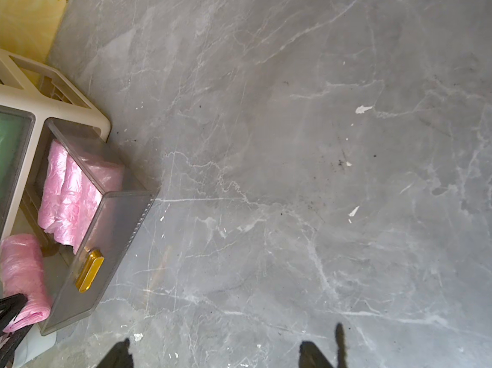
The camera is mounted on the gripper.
whats the distance to the gold handle at [95, 260] from the gripper fingers
No need to be exact. Answer in a sentence.

I'd put it at 23 centimetres.

Should the hand be moved left or right to match up with the pink roll at [24, 276]? Tell me briefly.

Left, as far as I can tell.

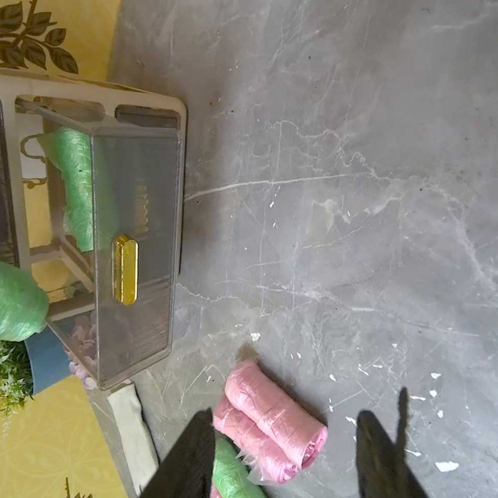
whats the distance to the pink roll at [256, 396] from the gripper fingers
No need to be exact. Answer in a sentence.

I'd put it at 25 centimetres.

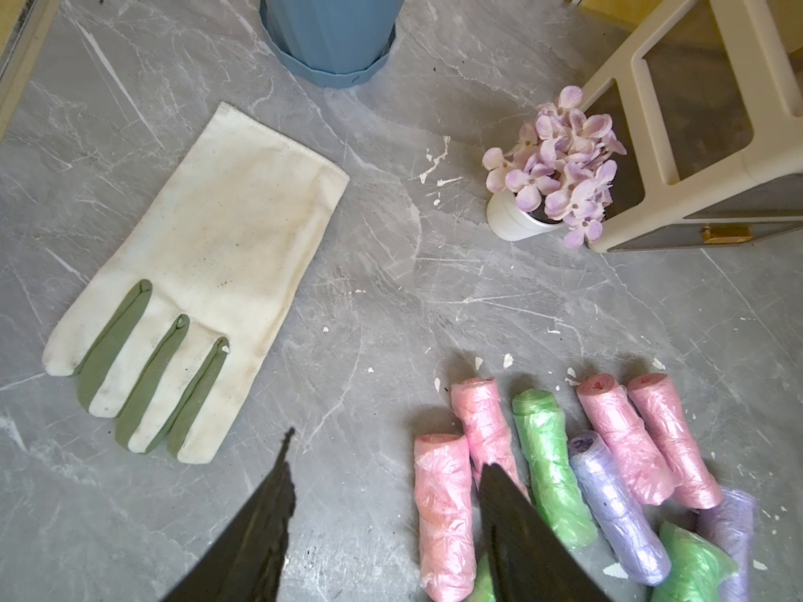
whats the distance to the purple roll at [638, 550] from the gripper fingers
No need to be exact. Answer in a sentence.

I'd put it at 30 centimetres.

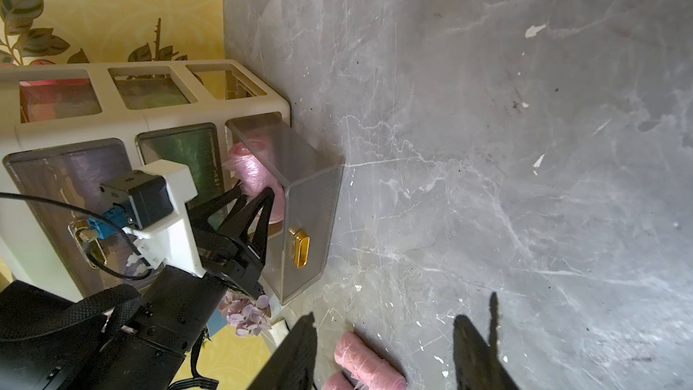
whats the distance to the pink roll at [373, 371] from the gripper fingers
No need to be exact. Answer in a sentence.

I'd put it at 29 centimetres.

